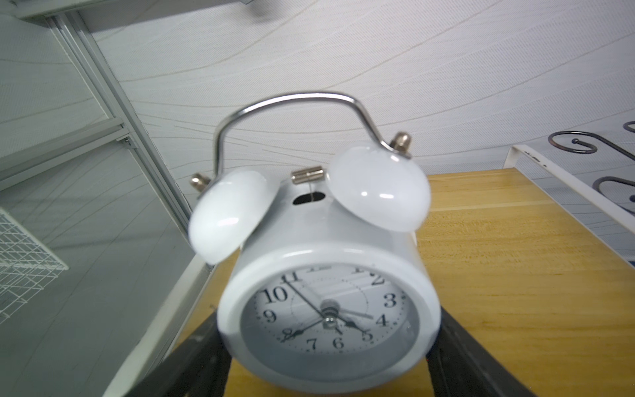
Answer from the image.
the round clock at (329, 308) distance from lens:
8 centimeters
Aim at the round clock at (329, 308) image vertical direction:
up
